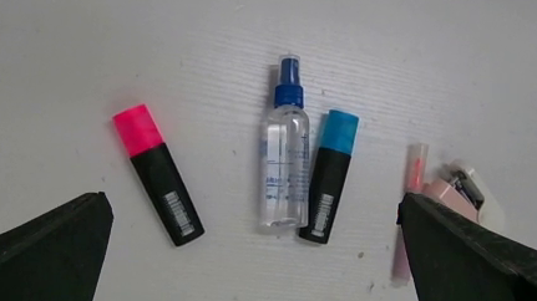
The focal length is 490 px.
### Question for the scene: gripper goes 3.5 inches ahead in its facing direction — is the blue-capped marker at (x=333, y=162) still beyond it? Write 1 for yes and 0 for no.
1

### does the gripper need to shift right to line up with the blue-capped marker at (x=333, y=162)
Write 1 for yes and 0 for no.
1

